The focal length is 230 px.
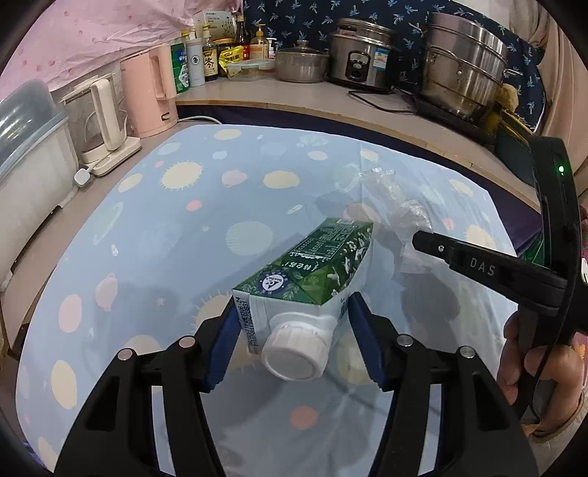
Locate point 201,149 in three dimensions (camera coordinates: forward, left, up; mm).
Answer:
(335, 155, 149)

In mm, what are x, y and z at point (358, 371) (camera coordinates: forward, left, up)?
(146, -49, -102)

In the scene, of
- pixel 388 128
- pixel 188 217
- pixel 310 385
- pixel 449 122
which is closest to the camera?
pixel 310 385

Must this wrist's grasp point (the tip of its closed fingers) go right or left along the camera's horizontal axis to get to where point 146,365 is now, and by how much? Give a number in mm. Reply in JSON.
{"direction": "left", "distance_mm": 55}

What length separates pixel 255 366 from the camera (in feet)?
0.48

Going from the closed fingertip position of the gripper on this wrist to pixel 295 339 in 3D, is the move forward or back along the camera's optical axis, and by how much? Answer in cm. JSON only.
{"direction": "back", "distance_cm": 4.7}

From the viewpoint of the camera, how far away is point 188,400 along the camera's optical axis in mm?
45

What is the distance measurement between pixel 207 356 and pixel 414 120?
0.62m

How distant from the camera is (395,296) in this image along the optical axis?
0.19 meters

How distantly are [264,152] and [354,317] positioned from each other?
29.7 cm

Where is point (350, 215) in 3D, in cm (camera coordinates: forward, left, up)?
(25.1, -6.3, 2.6)

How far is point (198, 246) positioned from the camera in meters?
0.21

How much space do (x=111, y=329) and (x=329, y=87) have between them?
30.26 inches

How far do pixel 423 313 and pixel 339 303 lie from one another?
0.13m

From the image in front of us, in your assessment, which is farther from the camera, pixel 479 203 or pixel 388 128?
pixel 388 128

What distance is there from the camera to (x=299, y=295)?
0.09 meters

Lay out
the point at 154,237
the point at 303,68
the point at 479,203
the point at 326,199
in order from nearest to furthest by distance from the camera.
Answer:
the point at 154,237
the point at 326,199
the point at 479,203
the point at 303,68

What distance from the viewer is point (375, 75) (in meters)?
0.55

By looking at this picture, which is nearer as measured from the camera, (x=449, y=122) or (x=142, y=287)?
(x=142, y=287)

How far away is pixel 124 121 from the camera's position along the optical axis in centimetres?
40.9

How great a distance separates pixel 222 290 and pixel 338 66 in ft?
2.41

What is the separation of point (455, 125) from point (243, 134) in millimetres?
574

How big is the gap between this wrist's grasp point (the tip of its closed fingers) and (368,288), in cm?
9.3

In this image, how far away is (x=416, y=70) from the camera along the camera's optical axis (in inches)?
26.03

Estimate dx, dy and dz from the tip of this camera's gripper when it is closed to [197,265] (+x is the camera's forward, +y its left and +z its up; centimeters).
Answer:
(6.6, 9.1, 1.0)

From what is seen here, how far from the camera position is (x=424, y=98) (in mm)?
500

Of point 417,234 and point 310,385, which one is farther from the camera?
point 417,234
